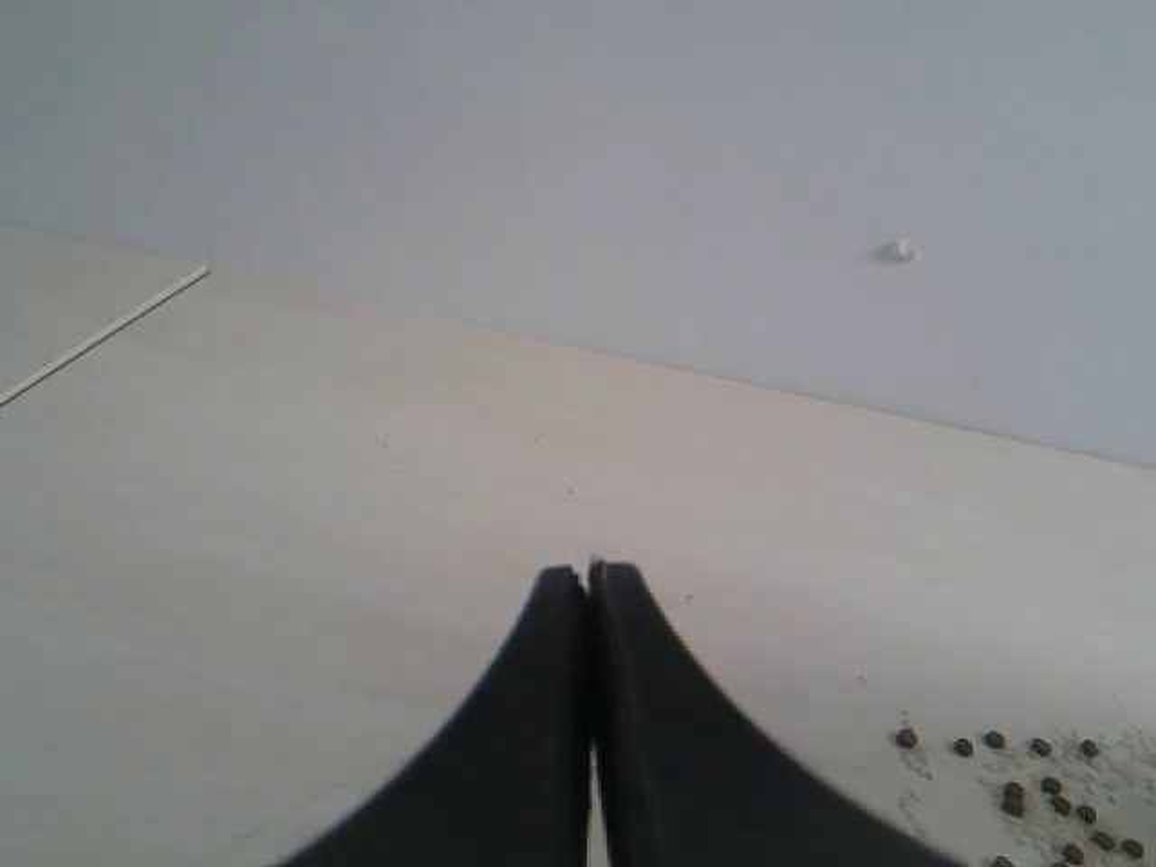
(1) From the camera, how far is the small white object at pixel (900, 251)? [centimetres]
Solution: 63.2 cm
